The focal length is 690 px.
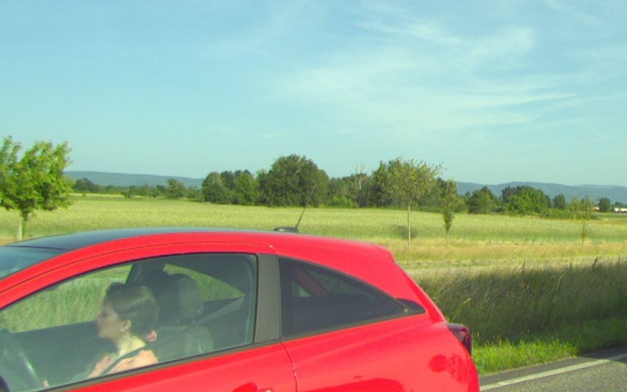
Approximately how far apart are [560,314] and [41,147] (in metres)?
20.8

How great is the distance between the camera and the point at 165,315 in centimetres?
405

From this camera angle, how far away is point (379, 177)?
33192mm

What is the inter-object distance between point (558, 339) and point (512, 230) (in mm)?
50025

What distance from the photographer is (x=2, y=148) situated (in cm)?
2645

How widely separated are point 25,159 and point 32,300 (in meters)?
25.6

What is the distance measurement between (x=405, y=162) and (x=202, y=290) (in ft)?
98.3

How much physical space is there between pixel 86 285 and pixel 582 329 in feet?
29.7

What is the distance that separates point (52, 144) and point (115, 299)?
25.5 meters

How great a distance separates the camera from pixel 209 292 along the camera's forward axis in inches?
114

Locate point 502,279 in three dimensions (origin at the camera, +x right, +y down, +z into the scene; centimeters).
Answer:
(463, 198, 1650)

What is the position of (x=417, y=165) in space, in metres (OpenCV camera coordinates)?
(4.97, -1.40, 32.39)

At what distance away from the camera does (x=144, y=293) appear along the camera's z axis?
2.80 meters

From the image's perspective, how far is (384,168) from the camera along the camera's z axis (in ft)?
108

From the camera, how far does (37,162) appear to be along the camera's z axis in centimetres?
2581

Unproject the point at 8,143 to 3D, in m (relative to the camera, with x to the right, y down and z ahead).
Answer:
(-10.73, -1.75, 26.47)

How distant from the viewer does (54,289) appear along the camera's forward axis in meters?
2.33

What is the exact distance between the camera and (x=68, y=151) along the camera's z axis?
1061 inches
